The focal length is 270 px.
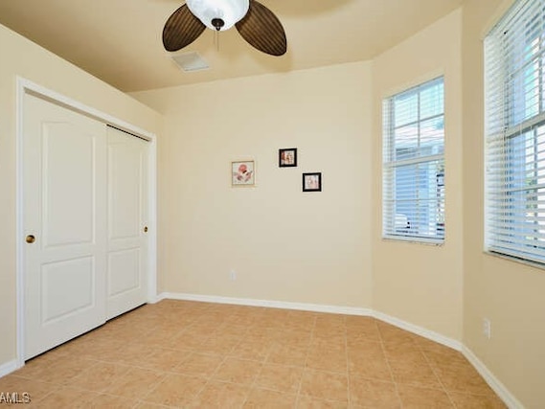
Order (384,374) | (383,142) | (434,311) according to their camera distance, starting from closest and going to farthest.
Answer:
(384,374)
(434,311)
(383,142)

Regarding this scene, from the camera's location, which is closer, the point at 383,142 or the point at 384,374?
the point at 384,374

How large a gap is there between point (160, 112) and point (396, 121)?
2.87m

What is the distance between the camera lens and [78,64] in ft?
9.82

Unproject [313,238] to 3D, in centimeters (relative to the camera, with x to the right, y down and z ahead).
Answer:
(46, 39, 304)

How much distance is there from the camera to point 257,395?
1649 mm

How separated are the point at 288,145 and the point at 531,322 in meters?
2.44

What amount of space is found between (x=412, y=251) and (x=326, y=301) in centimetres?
108

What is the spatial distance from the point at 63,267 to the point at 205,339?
4.43ft

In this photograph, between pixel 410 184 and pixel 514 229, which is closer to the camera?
pixel 514 229

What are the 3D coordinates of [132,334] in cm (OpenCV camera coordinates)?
(-128, 119, 244)

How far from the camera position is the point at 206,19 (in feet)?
4.67

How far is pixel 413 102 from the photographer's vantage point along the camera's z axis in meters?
2.56

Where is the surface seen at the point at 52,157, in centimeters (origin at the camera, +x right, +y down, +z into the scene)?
(-179, -38, 216)

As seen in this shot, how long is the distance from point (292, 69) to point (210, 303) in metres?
2.94

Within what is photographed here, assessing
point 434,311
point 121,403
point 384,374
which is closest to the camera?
point 121,403

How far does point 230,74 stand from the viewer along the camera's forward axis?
3.16 m

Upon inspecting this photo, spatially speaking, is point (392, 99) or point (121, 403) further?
point (392, 99)

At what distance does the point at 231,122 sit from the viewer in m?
3.29

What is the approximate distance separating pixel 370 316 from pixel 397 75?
2.46 meters

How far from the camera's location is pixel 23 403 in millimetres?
1562

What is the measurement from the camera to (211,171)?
334 cm

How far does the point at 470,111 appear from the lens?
2042mm
